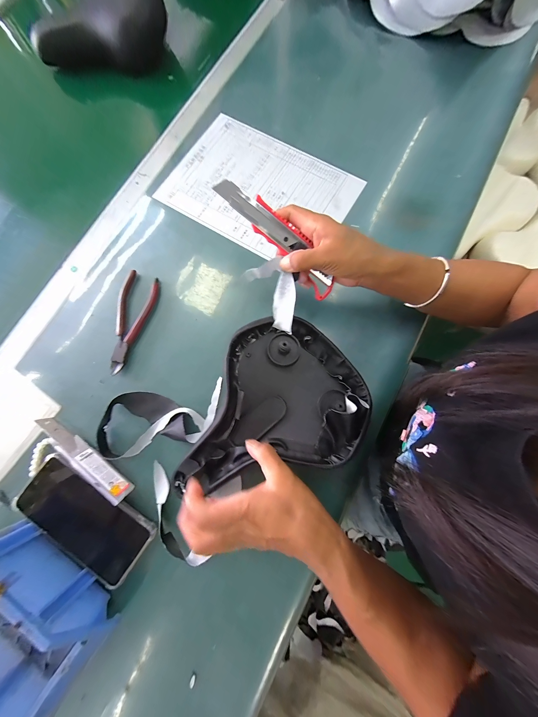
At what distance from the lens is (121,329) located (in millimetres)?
332

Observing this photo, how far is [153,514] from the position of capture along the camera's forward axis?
29.5 cm

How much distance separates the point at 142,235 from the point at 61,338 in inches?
7.93

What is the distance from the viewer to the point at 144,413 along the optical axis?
1.036ft

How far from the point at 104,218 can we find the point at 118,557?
1.690 ft

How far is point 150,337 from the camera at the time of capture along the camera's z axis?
0.352 m

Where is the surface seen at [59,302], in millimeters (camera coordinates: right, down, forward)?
(-323, -87, 353)

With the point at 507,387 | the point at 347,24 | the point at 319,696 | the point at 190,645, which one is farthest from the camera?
the point at 319,696

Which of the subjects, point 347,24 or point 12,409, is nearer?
point 12,409

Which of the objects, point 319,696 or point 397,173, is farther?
point 319,696

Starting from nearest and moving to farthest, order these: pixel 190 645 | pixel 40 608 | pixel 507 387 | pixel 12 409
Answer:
pixel 507 387 → pixel 40 608 → pixel 190 645 → pixel 12 409

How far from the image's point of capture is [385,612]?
0.643 ft

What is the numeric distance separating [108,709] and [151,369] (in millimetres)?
389

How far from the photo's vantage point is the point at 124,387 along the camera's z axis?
0.320 m

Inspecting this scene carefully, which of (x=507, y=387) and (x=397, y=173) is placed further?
(x=397, y=173)

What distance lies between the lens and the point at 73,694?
0.826ft

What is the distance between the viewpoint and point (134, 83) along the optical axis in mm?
482

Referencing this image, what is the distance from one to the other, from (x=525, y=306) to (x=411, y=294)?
0.113 meters

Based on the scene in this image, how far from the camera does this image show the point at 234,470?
252 millimetres

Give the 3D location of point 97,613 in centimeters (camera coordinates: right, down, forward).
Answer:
(-18.8, 28.0, 25.1)

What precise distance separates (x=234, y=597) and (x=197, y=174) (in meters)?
0.628

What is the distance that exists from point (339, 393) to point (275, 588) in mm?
283

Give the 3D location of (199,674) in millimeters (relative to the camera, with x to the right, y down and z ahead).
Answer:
(-80, 361, 261)
